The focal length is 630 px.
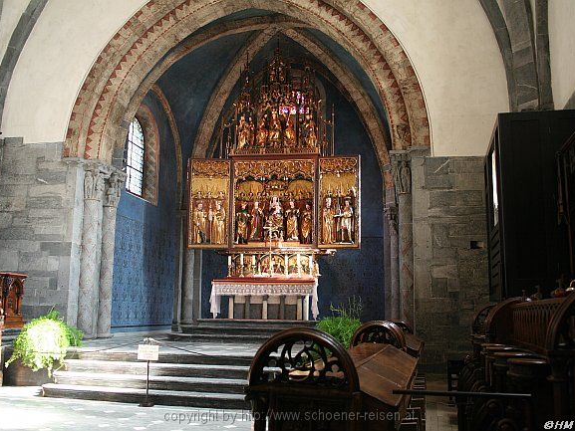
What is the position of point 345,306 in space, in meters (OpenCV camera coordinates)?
(1.77, 2.77, 19.15)

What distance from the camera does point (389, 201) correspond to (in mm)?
16498

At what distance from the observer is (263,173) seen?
47.9 feet

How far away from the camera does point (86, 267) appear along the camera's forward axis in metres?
12.8

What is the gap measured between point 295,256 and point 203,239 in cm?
219

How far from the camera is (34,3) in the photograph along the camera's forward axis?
13.0 metres

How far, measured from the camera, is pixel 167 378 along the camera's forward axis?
346 inches

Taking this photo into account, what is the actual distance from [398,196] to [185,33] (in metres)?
5.87

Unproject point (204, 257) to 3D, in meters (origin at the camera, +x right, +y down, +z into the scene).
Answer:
(-2.62, 1.33, 19.91)

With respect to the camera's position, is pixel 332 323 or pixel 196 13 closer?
pixel 332 323

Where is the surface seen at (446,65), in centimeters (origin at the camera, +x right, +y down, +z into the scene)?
(289, -273, 1137)

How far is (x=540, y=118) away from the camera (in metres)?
8.35

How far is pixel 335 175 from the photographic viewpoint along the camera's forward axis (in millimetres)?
14054

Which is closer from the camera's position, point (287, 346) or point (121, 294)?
point (287, 346)

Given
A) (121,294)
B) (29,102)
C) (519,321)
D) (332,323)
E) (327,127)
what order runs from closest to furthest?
(519,321) → (332,323) → (29,102) → (121,294) → (327,127)

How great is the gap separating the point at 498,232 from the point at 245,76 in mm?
9999

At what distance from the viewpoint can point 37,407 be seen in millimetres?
7737

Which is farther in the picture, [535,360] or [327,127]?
[327,127]

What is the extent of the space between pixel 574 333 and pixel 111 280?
10.9 metres

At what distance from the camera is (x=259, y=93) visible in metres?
16.3

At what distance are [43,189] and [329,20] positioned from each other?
6.73 meters

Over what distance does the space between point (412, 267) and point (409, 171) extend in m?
1.78

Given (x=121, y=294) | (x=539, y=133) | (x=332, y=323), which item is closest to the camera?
(x=539, y=133)
